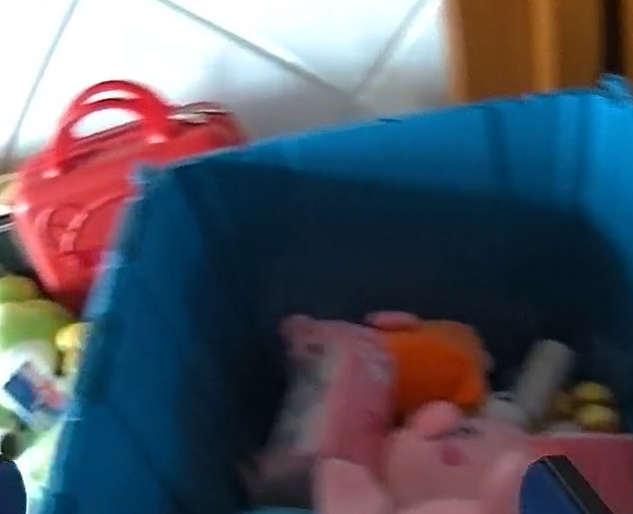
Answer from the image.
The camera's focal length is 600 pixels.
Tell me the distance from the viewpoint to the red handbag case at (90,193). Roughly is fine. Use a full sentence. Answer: From where the picture was taken, the red handbag case at (90,193) is about 672 mm away.
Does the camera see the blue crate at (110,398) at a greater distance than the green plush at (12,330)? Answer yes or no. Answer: no
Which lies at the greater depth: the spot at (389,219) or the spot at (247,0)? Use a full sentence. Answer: Of the spot at (389,219) and the spot at (247,0), the more distant from the viewpoint is the spot at (247,0).
